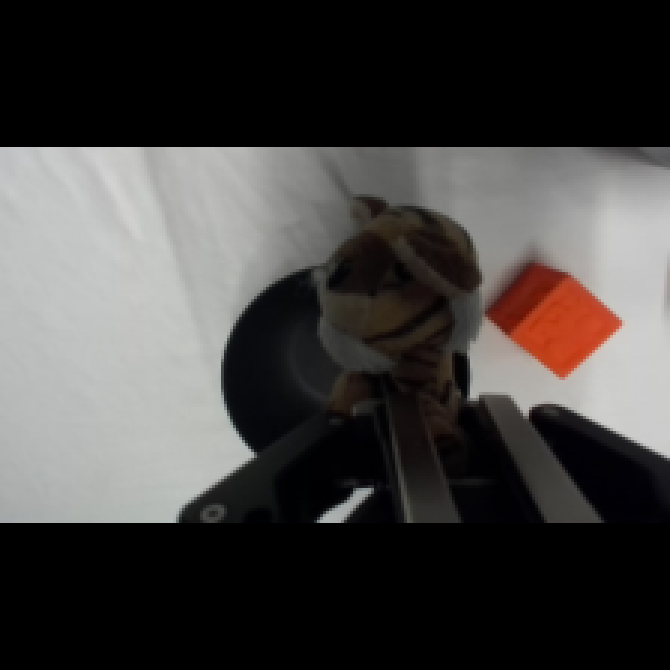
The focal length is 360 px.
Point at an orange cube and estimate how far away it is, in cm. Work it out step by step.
Location: (548, 312)
Edge pixels: (517, 285), (590, 351)
Apparent size = sqrt((590 - 517)^2 + (351 - 285)^2) = 98 px
Physical size: about 6.8 cm
Depth = focal length * physical size / apparent size = 360 * 6.8 / 98 = 25.0 cm
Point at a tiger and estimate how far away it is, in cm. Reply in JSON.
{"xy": [399, 297], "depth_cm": 11.7}
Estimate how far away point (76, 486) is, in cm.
37.0
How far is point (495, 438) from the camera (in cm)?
9.9
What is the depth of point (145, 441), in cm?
35.0
